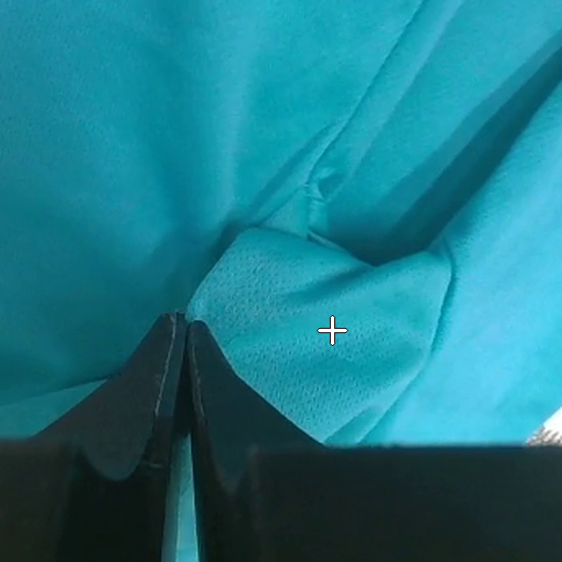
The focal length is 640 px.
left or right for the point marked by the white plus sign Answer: Right for the point marked by the white plus sign.
